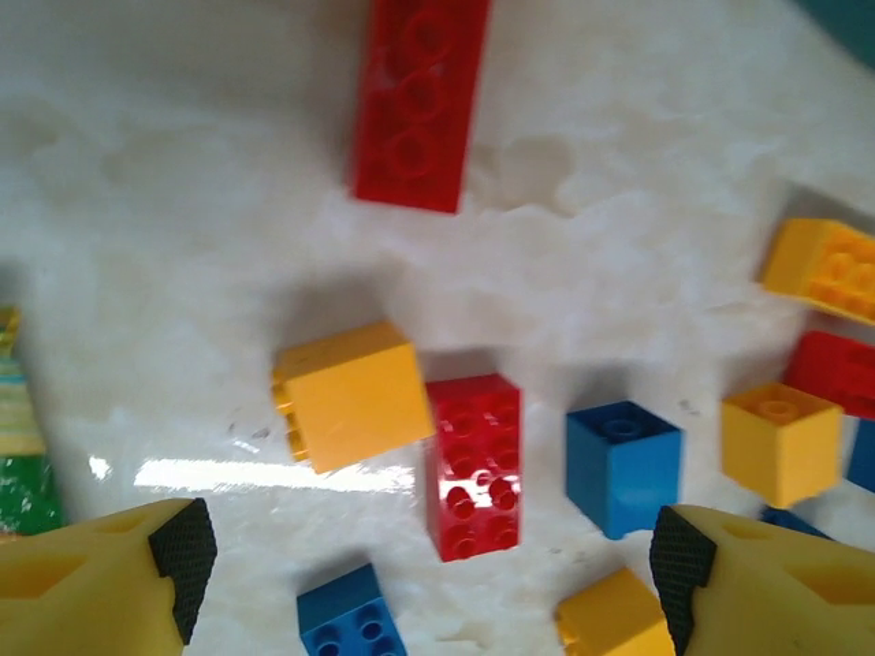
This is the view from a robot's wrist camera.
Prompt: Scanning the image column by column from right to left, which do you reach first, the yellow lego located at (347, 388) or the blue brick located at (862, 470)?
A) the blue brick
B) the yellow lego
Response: A) the blue brick

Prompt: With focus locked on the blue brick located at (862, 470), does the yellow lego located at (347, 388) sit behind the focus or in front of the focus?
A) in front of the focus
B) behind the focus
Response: A) in front of the focus

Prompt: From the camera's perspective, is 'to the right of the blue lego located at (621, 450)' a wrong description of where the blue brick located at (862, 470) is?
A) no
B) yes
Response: A) no

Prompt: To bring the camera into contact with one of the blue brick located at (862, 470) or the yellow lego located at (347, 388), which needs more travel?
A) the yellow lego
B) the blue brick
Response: B) the blue brick

